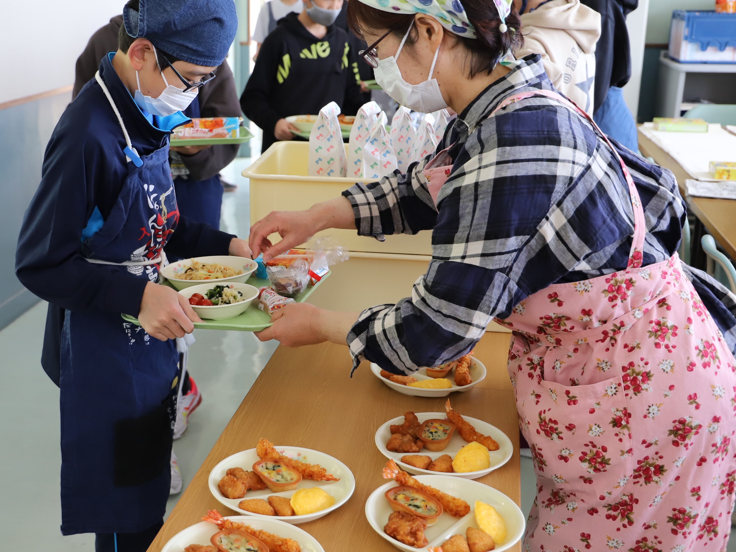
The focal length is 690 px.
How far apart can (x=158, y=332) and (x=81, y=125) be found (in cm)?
42

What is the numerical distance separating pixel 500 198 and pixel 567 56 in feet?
4.66

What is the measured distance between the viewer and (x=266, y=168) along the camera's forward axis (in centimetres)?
198

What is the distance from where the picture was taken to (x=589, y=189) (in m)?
1.00

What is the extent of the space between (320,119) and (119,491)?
1060 millimetres

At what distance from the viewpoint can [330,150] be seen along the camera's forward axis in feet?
6.24

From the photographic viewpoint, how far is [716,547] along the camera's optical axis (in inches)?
49.0

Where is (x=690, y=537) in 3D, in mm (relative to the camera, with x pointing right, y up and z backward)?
(550, -446, -1192)

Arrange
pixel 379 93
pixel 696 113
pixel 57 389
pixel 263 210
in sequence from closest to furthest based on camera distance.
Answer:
pixel 263 210
pixel 57 389
pixel 379 93
pixel 696 113

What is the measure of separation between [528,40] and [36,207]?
4.92ft

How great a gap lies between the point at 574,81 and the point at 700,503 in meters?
1.45

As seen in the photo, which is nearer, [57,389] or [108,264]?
[108,264]

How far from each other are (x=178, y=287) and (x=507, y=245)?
2.74 ft

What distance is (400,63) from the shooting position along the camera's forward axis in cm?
111

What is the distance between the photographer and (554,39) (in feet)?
7.05

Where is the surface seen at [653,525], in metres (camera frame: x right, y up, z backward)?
(0.48, -0.42, -1.18)

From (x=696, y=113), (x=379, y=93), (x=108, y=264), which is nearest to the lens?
(x=108, y=264)

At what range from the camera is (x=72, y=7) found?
165 inches

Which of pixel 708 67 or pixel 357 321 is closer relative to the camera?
pixel 357 321

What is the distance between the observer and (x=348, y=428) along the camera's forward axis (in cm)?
135

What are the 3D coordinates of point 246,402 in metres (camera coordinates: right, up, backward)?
(-0.25, -0.26, -1.44)

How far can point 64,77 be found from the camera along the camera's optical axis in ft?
13.6

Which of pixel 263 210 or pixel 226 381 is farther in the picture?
pixel 226 381
